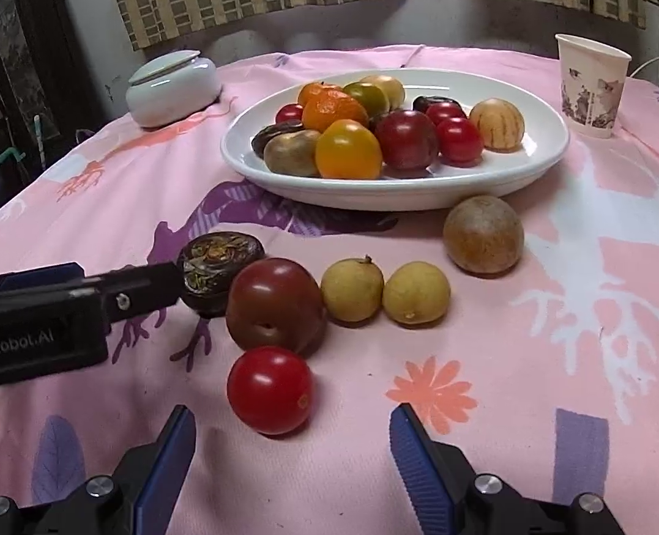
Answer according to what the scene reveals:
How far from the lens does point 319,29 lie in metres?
0.953

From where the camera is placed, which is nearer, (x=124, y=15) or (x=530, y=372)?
(x=530, y=372)

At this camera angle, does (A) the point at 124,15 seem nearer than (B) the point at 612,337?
No

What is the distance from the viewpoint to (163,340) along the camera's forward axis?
16.9 centimetres

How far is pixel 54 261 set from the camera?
0.248 meters

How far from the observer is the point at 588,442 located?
10.1 cm

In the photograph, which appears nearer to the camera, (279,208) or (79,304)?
(79,304)

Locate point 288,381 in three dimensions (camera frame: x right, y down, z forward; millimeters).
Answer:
(-13, 36, 115)

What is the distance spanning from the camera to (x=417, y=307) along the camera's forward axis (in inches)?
5.65

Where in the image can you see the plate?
(539, 158)

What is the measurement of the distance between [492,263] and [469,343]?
41 mm

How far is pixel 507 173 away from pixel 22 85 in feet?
6.180

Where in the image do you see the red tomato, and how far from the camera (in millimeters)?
(270, 389), 114 millimeters

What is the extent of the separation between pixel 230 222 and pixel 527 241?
0.171m

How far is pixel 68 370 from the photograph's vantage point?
75mm

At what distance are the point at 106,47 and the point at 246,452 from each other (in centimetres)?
168.2

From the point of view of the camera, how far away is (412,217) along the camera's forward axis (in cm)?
20.7

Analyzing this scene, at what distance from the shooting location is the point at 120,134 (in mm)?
470

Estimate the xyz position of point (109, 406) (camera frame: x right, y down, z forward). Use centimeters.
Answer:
(-10.2, 6.2, 14.3)
